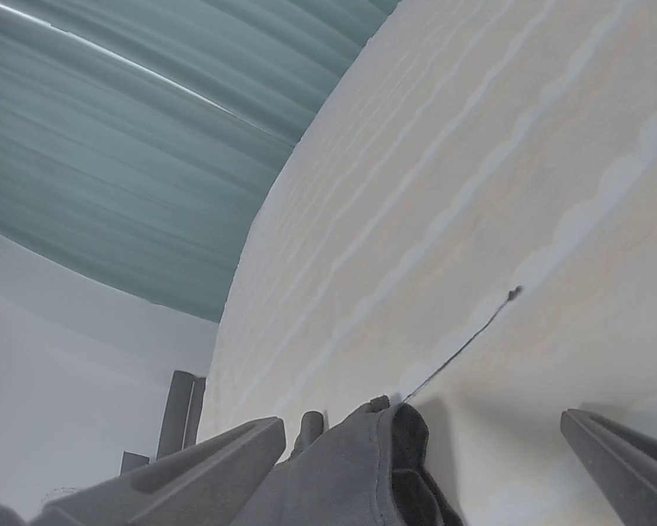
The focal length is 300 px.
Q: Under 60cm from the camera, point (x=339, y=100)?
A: No.
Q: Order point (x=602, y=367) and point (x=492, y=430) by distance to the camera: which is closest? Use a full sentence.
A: Out of point (x=602, y=367) and point (x=492, y=430), closest to the camera is point (x=602, y=367).
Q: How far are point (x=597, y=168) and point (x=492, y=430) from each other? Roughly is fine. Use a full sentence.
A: Point (x=597, y=168) and point (x=492, y=430) sit about 12cm from each other.
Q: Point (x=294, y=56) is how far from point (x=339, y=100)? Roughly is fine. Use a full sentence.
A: Point (x=339, y=100) and point (x=294, y=56) are 73cm apart.
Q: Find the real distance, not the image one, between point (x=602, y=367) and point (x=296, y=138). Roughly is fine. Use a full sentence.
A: distance from point (x=602, y=367) to point (x=296, y=138) is roughly 167cm
